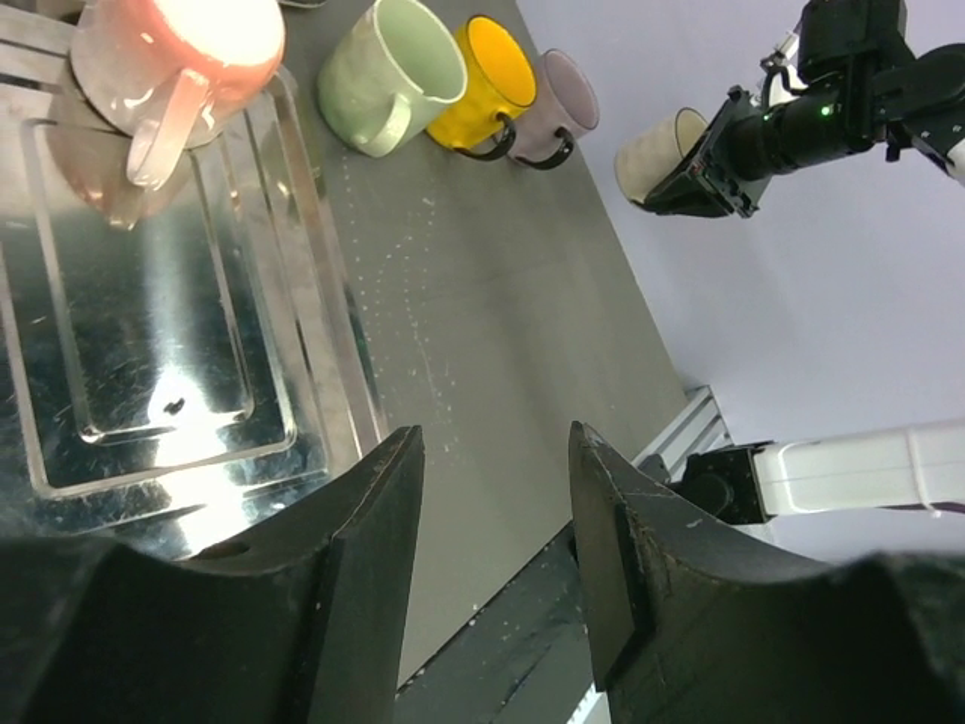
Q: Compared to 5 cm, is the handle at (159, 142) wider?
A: No.
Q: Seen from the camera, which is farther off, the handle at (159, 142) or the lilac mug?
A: The lilac mug.
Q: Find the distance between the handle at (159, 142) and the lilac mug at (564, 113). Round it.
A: 38 cm.
